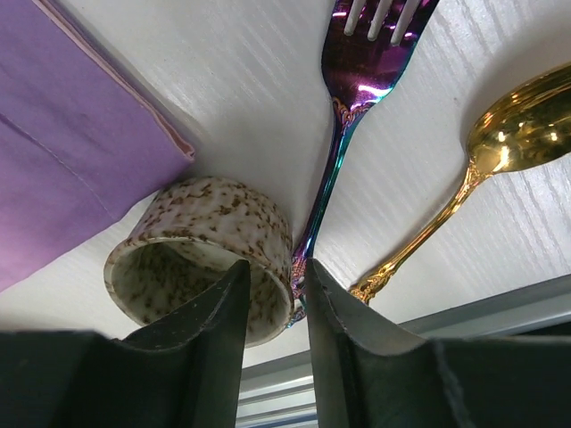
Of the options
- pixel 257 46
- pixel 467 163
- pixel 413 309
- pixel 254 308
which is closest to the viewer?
pixel 257 46

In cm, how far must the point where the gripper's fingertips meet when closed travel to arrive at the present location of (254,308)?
2.4

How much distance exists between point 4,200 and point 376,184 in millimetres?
163

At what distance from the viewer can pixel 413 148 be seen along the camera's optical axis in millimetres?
126

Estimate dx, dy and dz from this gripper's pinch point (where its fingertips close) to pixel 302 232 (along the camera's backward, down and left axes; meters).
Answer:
(-0.009, -0.013, -0.011)

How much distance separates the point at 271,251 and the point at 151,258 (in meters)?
0.062

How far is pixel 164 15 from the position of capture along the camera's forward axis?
0.104m

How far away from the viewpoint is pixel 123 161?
0.134 metres

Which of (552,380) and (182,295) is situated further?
(182,295)

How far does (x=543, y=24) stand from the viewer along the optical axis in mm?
98

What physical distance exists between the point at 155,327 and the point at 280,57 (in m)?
0.086

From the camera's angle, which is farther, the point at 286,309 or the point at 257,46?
the point at 286,309

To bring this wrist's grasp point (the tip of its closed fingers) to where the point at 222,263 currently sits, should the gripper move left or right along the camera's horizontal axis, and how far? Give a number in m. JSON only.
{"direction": "left", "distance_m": 0.027}

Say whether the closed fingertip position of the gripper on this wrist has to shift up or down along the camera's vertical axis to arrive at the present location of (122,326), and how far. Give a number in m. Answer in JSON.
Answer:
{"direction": "down", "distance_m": 0.052}

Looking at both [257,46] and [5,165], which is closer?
[257,46]

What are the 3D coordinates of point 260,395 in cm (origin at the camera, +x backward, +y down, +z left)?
(-28.2, 14.5, 2.0)

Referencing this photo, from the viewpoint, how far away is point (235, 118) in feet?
0.407

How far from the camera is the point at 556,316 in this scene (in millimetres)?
179

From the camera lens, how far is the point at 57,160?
138 mm

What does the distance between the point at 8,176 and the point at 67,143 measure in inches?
1.50

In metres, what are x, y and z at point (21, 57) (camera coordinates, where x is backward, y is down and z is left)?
(-0.113, -0.052, 0.086)

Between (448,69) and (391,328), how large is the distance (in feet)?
0.266

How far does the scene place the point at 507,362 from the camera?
32mm

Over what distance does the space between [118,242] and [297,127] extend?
0.109 meters

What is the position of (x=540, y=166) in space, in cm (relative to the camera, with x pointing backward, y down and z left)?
(-12.6, -1.9, -9.3)

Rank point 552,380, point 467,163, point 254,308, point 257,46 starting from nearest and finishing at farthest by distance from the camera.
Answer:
point 552,380 < point 257,46 < point 467,163 < point 254,308

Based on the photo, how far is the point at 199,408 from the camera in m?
0.067
